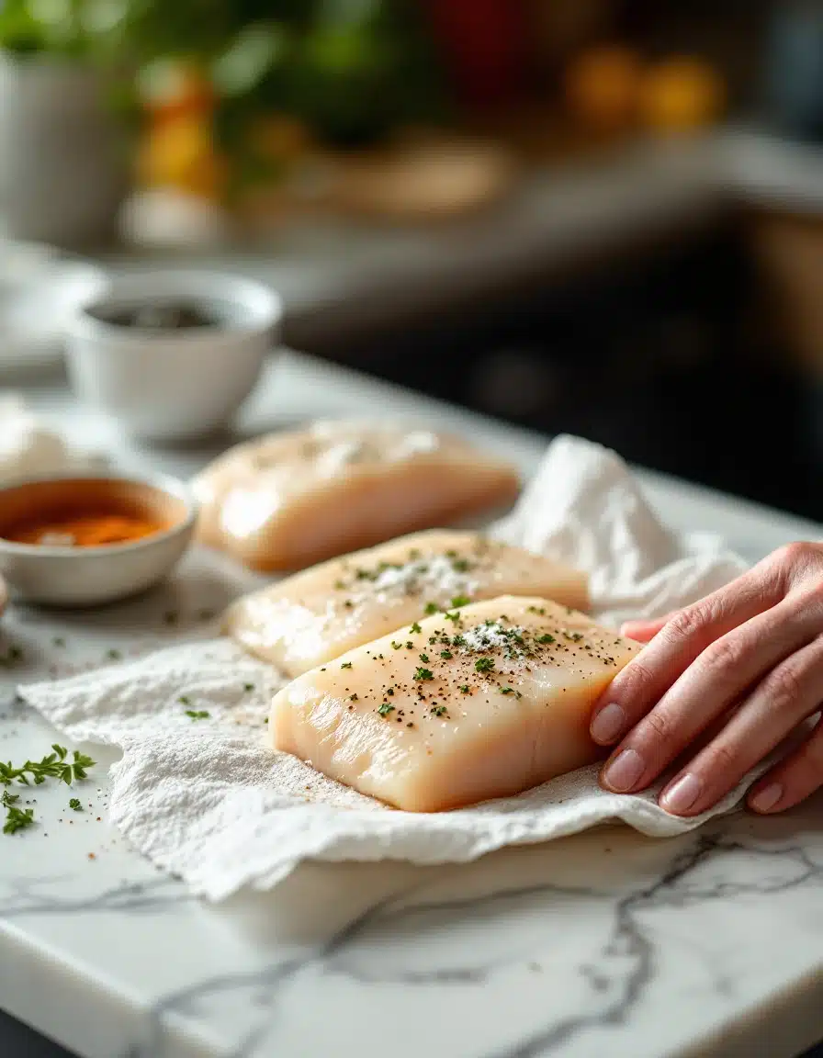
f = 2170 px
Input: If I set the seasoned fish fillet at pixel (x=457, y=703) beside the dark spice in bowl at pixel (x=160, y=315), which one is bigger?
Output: The seasoned fish fillet.
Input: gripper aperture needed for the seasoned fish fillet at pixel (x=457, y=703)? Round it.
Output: Roughly 7 cm.
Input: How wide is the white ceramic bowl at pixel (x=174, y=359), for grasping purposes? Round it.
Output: Roughly 10 cm.
